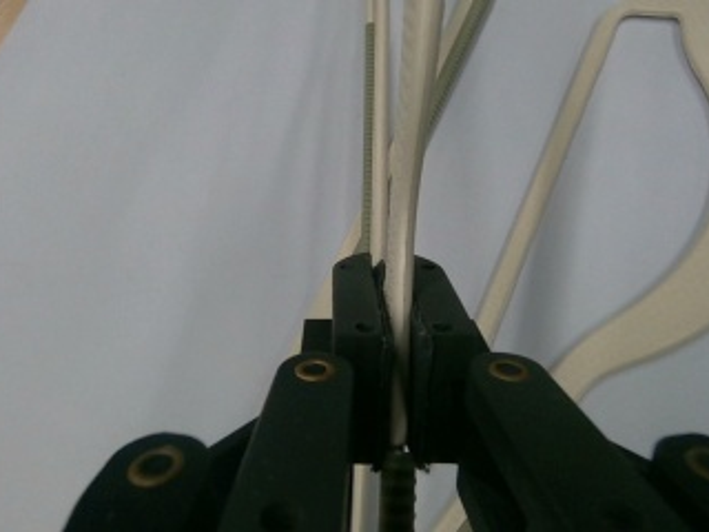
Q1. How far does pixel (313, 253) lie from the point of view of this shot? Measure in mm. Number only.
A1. 191

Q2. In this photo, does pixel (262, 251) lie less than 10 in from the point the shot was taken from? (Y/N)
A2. Y

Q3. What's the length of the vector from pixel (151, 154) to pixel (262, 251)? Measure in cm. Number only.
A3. 9.4

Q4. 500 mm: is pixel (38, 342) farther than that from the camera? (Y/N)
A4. N

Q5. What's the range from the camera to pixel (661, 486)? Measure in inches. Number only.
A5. 2.3

